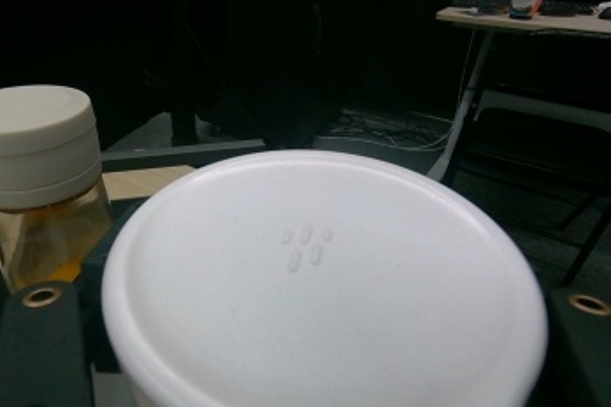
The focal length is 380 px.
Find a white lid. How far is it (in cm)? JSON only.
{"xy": [18, 130], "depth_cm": 13.5}
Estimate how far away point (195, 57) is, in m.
1.77
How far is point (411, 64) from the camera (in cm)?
226.3
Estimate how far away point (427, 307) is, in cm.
6.3
